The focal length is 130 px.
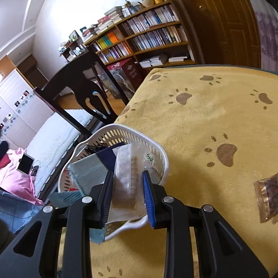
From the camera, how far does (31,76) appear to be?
11.403ft

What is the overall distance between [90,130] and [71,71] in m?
0.77

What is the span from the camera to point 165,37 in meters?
1.19

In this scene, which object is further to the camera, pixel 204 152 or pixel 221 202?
pixel 204 152

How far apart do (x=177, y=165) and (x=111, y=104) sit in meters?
2.07

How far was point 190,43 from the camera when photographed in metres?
1.09

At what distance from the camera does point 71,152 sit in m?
1.14

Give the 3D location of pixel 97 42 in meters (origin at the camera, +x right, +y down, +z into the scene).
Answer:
(-0.647, -1.614, 1.679)

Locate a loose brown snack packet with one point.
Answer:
[274, 192]

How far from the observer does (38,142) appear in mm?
1650

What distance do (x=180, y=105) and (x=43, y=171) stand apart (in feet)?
4.62

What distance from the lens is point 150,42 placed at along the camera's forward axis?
1342 millimetres

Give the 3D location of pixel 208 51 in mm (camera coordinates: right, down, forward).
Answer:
(885, -1069, 1174)

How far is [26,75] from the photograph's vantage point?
3.28 metres

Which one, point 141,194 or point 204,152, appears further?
point 204,152

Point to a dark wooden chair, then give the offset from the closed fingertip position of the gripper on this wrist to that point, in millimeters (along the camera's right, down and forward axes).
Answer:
[83,90], offset (-286, -306, 510)

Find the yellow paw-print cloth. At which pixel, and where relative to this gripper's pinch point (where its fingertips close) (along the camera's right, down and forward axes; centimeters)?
[214, 120], offset (16.1, -7.6, 10.3)

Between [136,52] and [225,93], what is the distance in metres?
1.70

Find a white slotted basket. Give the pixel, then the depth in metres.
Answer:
(115, 131), 0.239 metres

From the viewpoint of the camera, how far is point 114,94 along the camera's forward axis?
210.1 centimetres

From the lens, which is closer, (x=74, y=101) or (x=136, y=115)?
(x=136, y=115)
